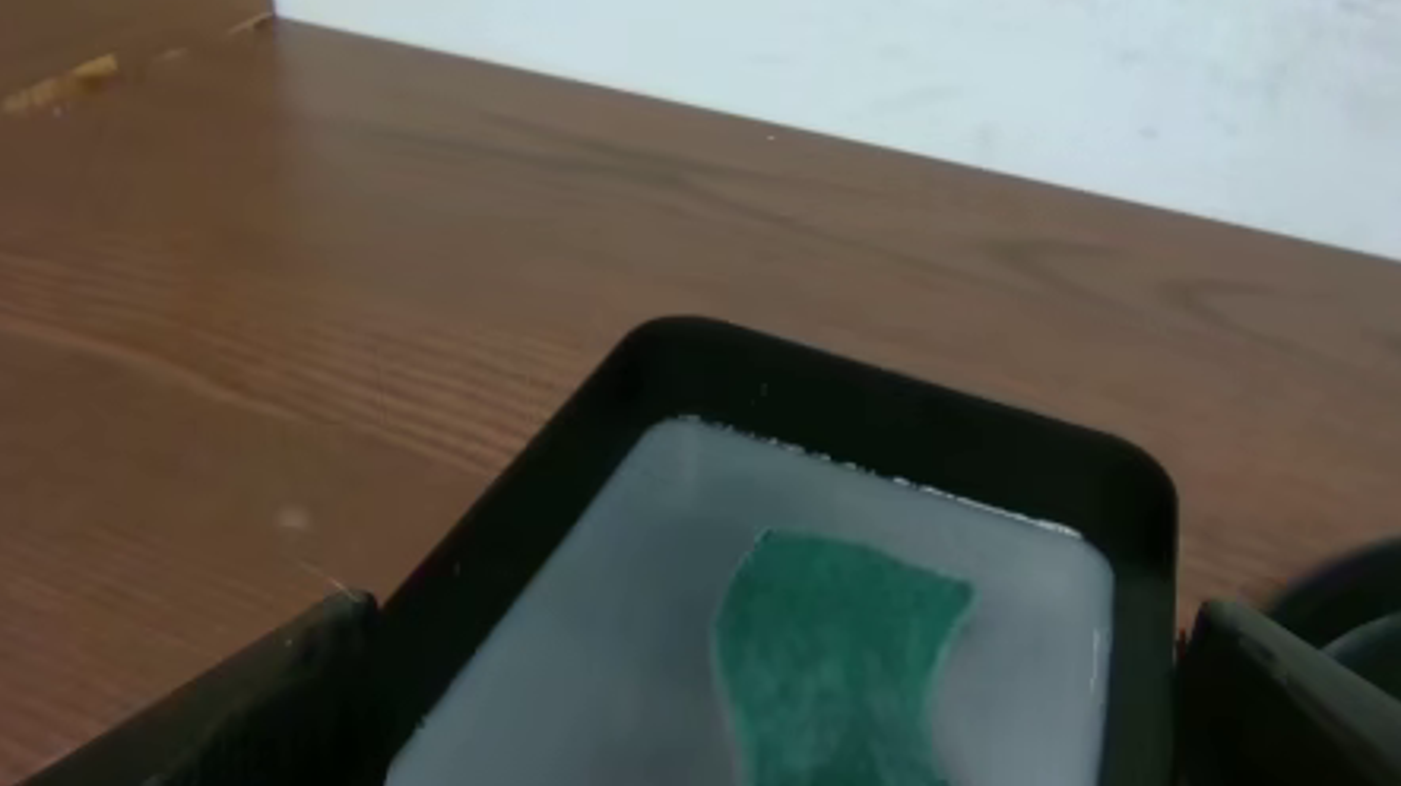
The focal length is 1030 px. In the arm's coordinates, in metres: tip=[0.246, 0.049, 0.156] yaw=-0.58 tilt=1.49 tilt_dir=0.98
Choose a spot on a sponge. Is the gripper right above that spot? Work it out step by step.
Sponge: at (838, 619)
Spot straight below the gripper: below the picture
Error right in the picture ≈ 0.031 m
Error up in the picture ≈ 0.123 m
Picture right, in the arm's axes = (cos(yaw), sin(yaw)) = (cos(-0.58), sin(-0.58)) = (0.836, -0.548)
Picture up, in the arm's axes = (-sin(yaw), cos(yaw)) = (0.548, 0.836)
Move = error right · picture right + error up · picture up = 0.031 · (0.836, -0.548) + 0.123 · (0.548, 0.836) = (0.093, 0.086) m
Target = tip + move = (0.246, 0.049) + (0.093, 0.086) = (0.339, 0.135) m
Distance to move = √(0.093² + 0.086²) = 0.127 m
Lined up (within 0.02 m)? 0.127 ≥ 0.02, so no
